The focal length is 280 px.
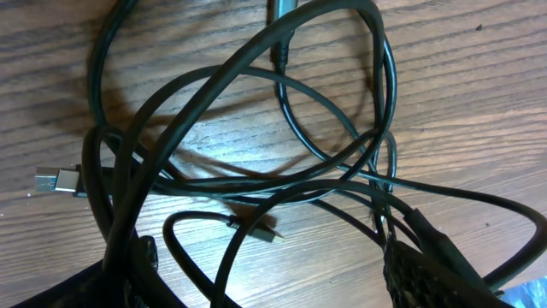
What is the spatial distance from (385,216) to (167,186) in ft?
0.601

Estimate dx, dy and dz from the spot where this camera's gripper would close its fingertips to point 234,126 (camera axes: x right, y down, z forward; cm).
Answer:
(-2.1, -4.9, 5.5)

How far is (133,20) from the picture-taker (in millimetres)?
109

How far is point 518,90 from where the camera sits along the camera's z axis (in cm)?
19.6

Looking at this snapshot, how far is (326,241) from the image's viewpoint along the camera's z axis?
0.816 feet

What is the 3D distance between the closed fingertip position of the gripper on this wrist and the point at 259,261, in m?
0.154

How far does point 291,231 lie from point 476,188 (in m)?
0.188

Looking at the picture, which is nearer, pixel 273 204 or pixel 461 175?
pixel 273 204

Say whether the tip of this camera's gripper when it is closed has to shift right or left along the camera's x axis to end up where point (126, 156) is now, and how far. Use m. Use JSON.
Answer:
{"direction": "left", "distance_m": 0.053}

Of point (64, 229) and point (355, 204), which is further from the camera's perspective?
point (355, 204)

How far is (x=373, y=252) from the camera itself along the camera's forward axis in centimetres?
28.7

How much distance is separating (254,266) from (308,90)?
0.543ft

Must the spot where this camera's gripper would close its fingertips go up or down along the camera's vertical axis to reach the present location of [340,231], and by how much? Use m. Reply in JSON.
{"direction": "down", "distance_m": 0.034}

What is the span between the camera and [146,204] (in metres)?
0.166

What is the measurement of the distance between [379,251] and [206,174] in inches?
8.39

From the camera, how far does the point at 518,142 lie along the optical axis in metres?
0.236

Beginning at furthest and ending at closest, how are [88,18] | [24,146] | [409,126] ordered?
[409,126] → [24,146] → [88,18]

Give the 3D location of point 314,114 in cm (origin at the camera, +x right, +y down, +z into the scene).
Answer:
(2.3, -2.3, 16.0)

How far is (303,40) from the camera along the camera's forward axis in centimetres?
13.2

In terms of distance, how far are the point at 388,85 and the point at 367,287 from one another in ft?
0.900

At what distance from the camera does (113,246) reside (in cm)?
7.3

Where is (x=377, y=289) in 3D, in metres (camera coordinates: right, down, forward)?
(0.132, 0.173, 0.353)

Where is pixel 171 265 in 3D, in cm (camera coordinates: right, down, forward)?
(-7.7, 8.3, 20.7)

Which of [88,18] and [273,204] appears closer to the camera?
[88,18]

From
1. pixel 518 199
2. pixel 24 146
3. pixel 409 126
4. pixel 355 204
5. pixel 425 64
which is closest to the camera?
pixel 24 146

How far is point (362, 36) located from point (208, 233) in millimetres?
159

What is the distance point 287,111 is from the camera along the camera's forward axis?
15.1cm
